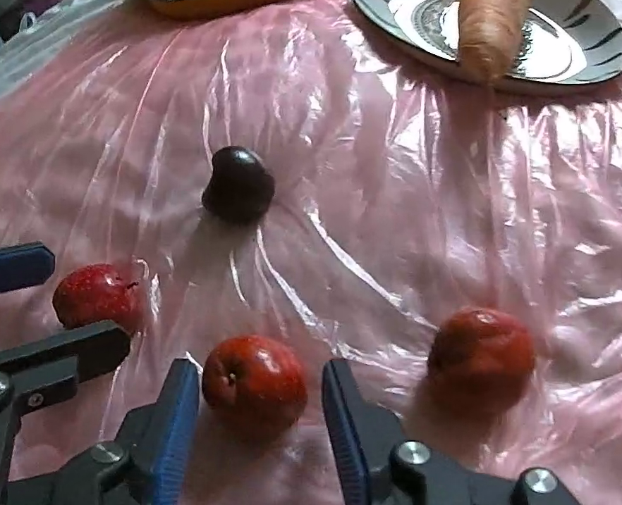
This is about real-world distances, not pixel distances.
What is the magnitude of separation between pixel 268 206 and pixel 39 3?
1.45 m

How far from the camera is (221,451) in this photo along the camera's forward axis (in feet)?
0.41

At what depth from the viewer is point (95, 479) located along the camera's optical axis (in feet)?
0.21

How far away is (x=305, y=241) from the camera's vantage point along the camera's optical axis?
157 mm

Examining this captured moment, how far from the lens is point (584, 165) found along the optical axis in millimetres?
157

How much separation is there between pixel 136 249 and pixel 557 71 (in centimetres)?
23.8

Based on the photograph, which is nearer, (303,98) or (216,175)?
(216,175)

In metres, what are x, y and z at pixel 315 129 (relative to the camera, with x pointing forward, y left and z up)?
(0.182, -0.003, 0.053)

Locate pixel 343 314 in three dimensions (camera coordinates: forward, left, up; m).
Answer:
(0.142, -0.011, -0.020)

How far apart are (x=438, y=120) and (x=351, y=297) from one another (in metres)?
0.09

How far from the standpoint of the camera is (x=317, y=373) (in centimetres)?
13.3

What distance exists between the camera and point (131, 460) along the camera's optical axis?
2.82 inches

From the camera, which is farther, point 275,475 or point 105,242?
point 105,242

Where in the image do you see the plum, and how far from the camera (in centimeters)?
(238, 186), 15.7 centimeters

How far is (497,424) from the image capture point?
114mm

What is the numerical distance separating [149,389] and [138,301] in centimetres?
3.3

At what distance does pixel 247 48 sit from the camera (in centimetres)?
21.6

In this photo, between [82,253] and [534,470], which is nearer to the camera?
[534,470]
